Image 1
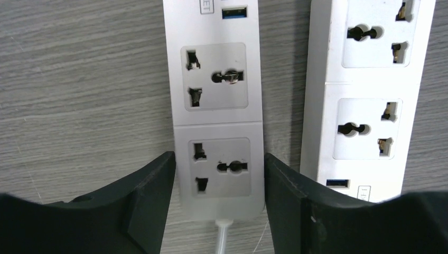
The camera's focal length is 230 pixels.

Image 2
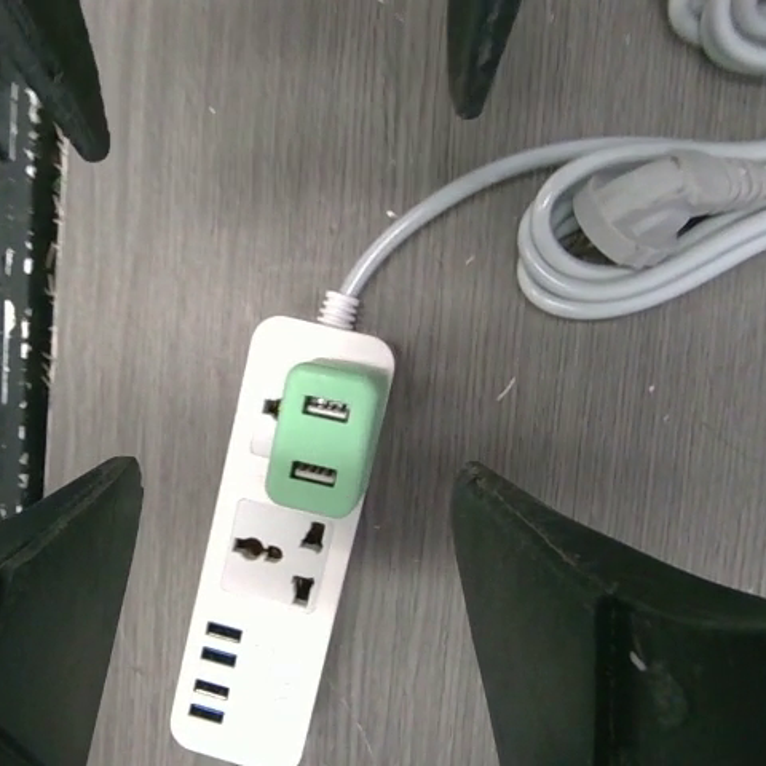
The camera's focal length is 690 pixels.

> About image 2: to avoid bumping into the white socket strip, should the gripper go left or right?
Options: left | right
right
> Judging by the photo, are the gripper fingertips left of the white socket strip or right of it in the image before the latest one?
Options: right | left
left
